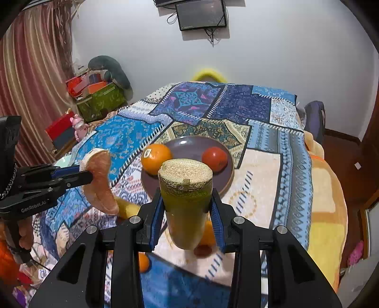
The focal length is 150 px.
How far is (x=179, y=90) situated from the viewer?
1.877ft

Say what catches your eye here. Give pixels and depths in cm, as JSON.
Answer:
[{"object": "yellow-green stalk", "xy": [186, 201], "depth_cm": 9.1}]

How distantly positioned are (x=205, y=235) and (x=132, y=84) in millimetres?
1719

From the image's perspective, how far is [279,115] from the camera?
0.404 m

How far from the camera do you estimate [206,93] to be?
22.18 inches

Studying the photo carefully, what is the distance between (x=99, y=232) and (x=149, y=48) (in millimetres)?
1568

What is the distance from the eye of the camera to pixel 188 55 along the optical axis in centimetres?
111.2

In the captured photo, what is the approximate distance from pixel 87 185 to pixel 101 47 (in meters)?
1.882

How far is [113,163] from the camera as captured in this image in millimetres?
365

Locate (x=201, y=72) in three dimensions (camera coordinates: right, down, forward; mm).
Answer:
(148, -784, 1194)

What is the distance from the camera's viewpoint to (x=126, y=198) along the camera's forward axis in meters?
0.282

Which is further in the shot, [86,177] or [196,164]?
[86,177]

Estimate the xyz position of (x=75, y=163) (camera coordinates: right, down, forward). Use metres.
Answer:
(-0.335, 0.019, 0.357)

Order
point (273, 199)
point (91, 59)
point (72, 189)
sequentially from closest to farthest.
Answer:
point (273, 199) → point (72, 189) → point (91, 59)

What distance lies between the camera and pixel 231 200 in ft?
0.815

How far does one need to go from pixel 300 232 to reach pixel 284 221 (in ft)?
0.138

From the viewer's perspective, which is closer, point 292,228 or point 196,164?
point 196,164

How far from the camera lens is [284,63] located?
33.70 inches
